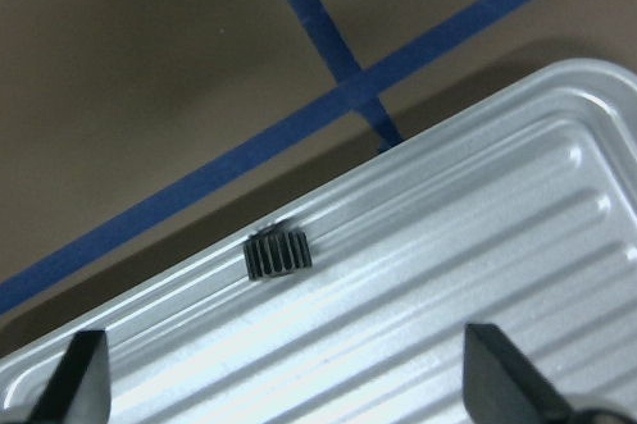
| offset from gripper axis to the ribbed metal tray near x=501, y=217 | right: 7.9 centimeters, then up: 2.2 centimeters |
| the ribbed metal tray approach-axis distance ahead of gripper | 4.9 centimeters |
